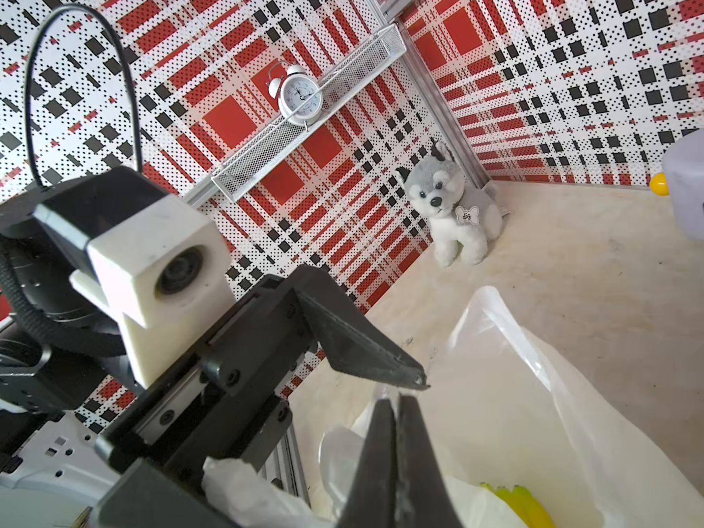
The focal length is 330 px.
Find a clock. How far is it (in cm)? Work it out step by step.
Position in the image: (296, 89)
Edge pixels: (280, 110), (316, 82)
Apparent span = sqrt((316 - 280)^2 + (110 - 82)^2) = 46 px
Actual span ≈ 8.4 cm
Depth = focal length * actual span / apparent span = 330 * 8.4 / 46 = 60.3 cm
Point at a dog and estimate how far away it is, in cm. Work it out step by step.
Position in the image: (460, 212)
Edge pixels: (430, 154), (480, 261)
Apparent span = sqrt((480 - 430)^2 + (261 - 154)^2) = 118 px
Actual span ≈ 22.4 cm
Depth = focal length * actual span / apparent span = 330 * 22.4 / 118 = 62.6 cm
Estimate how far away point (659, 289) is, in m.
0.42
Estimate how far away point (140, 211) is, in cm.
11.1
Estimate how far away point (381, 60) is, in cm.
68.8
